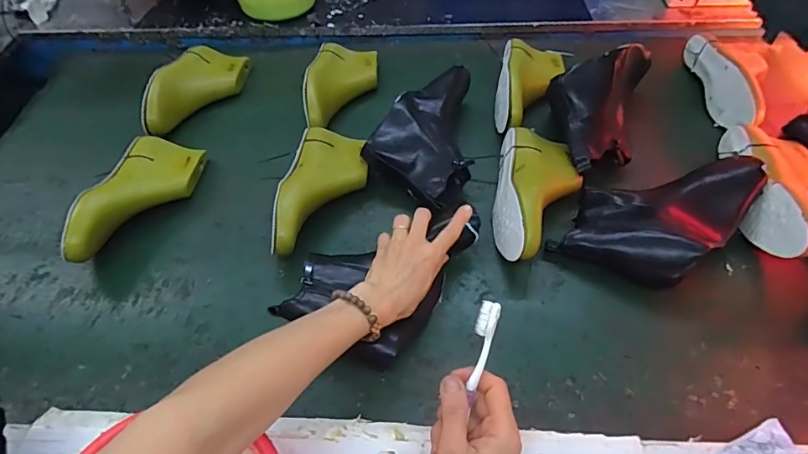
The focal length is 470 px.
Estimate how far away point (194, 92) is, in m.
0.78
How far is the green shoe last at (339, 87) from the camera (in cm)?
79.0
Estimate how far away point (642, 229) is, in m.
0.57
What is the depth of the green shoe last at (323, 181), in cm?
64.9
